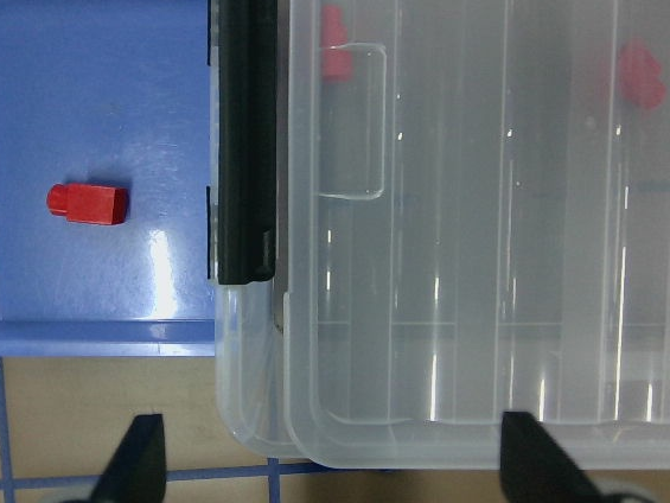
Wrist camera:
**What left-right and up-down translation of the end effector aligns it with the red block, leaving depth alone in mm? Digits only. Count right and up as positive.**
(-182, +42)

**Which ways, and how much each, should the gripper shift so its fingertips land on the black latch bar in mm? Digits only. Positive means right and up and forward.**
(-39, +95, +155)

**How far forward along the gripper's axis does the red block sit relative to the gripper's fingertips in mm? Digits only.**
297

